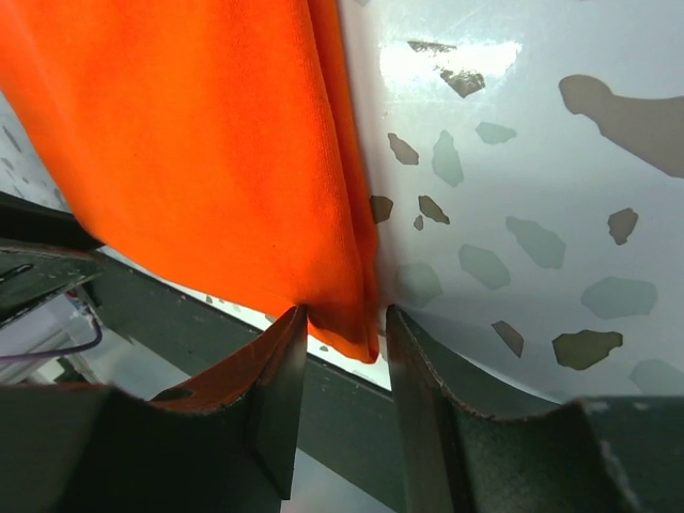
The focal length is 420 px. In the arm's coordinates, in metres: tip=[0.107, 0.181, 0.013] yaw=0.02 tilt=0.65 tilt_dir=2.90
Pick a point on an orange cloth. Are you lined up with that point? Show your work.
Orange cloth: at (188, 123)
Spot straight below the gripper: (346, 313)
Gap right in the image ≈ -0.062 m
Gap up in the image ≈ 0.056 m
Image right, in the arm's axes = (cos(yaw), sin(yaw)) = (cos(0.02), sin(0.02)) = (1.000, 0.020)
Image up, in the arm's axes = (-sin(yaw), cos(yaw)) = (-0.020, 1.000)
Move = gap right × image right + gap up × image up = -0.062 × (1.000, 0.020) + 0.056 × (-0.020, 1.000) = (-0.063, 0.055) m
New position = tip + move = (0.107, 0.181) + (-0.063, 0.055) = (0.044, 0.236) m
Length of the move = √((-0.063)² + 0.055²) = 0.084 m
Lined up (within 0.02 m)? 0.084 ≥ 0.02, so no
